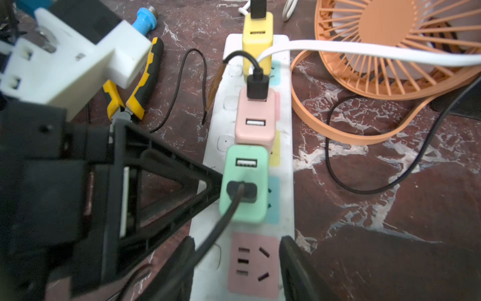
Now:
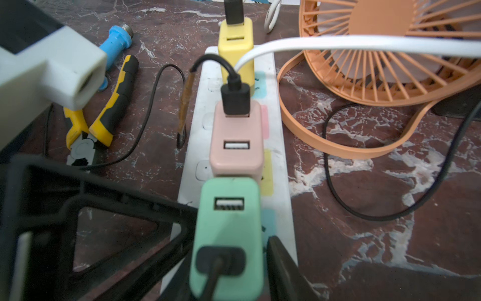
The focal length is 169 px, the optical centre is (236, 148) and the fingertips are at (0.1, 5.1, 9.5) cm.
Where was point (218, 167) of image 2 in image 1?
[241, 138]
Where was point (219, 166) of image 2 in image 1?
[241, 137]
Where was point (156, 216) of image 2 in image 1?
[190, 173]
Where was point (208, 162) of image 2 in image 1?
[229, 135]
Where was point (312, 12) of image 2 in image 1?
[328, 9]
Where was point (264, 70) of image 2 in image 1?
[280, 60]
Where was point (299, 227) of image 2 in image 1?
[298, 195]
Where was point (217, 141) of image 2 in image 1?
[241, 118]
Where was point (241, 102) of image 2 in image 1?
[261, 89]
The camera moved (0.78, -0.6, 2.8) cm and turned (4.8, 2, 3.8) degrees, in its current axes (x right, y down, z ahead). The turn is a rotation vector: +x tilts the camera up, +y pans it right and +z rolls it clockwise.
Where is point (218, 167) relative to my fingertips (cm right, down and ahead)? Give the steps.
Match in image 1: (241, 138)
Lens distortion: small
Corrected for the turn = (241, 138) rotated by (-4.8, -2, -3.8) degrees = (235, 152)
Shift in x = 235 - 218 = 17 px
Pixels from centre = 235 - 236 = -1 px
Depth = (focal length * move right - pixels from centre * move ahead) / shift = (169 * 0.78 - (-1) * 2.8) / 17 = (131.82 - (-2.8)) / 17 = 134.62 / 17 = 7.9 cm
Right of the camera = (x - centre x) * depth / focal length = (218 - 236) * 7.9 / 169 = -0.8 cm
Down from the camera = (y - centre y) * depth / focal length = (167 - 148) * 7.9 / 169 = 0.9 cm
Offset = (right, down, depth) - fingertips = (-0.8, 0.9, 7.9) - (0.1, 5.1, 9.5) = (-0.9, -4.2, -1.6) cm
Would the fingertips close on that exact spot? no
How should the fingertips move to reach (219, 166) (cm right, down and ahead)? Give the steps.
Match in image 1: (241, 137)
Lens distortion: small
Corrected for the turn = (241, 137) rotated by (-4.8, -2, -3.8) degrees = (235, 151)
Shift in x = 235 - 219 = 16 px
Pixels from centre = 235 - 236 = -1 px
Depth = (focal length * move right - pixels from centre * move ahead) / shift = (169 * 0.78 - (-1) * 2.8) / 16 = (131.82 - (-2.8)) / 16 = 134.62 / 16 = 8.4 cm
Right of the camera = (x - centre x) * depth / focal length = (219 - 236) * 8.4 / 169 = -0.8 cm
Down from the camera = (y - centre y) * depth / focal length = (166 - 148) * 8.4 / 169 = 0.9 cm
Offset = (right, down, depth) - fingertips = (-0.8, 0.9, 8.4) - (0.1, 5.1, 9.5) = (-0.9, -4.2, -1.1) cm
Would the fingertips close on that exact spot? no
